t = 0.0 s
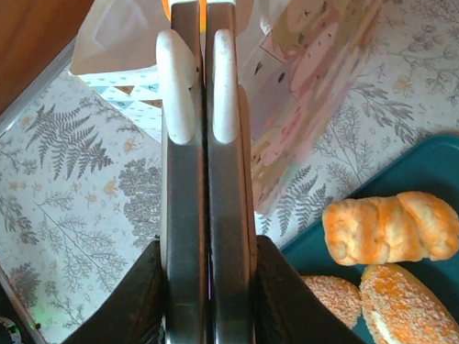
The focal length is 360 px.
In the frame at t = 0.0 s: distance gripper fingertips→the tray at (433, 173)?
It measures 342 mm.
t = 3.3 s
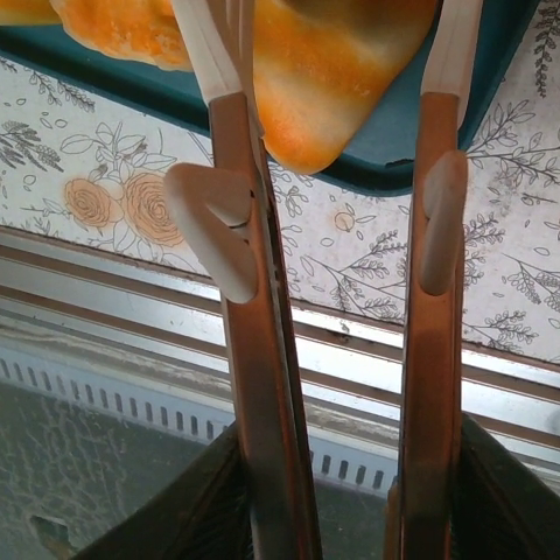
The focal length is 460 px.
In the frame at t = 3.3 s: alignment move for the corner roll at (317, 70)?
Correction is 10 mm left and 68 mm up.
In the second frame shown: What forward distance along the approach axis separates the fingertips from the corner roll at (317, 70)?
83 mm from the fingertips.
